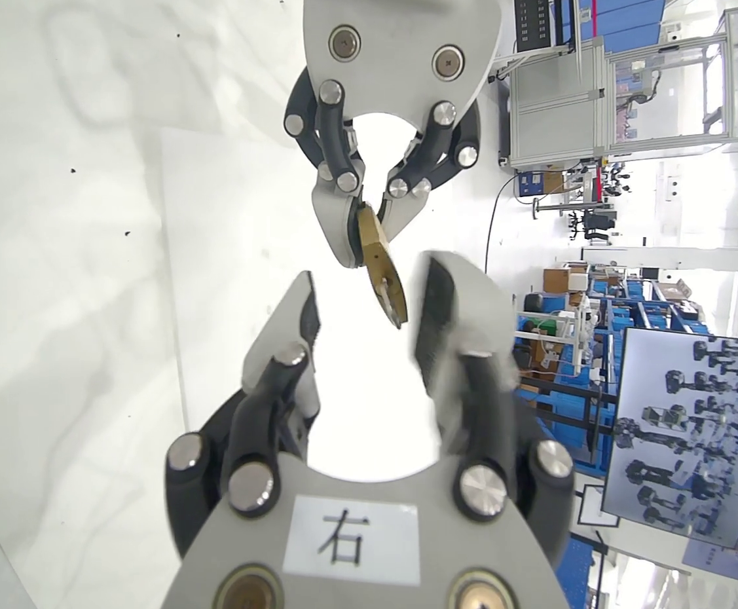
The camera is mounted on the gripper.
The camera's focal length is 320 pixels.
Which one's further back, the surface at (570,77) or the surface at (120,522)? The surface at (570,77).
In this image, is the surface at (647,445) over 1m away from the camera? Yes.
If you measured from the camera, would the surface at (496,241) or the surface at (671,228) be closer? The surface at (496,241).
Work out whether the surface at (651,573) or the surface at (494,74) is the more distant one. The surface at (651,573).
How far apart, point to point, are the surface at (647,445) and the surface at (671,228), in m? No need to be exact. Approximately 5.4m.
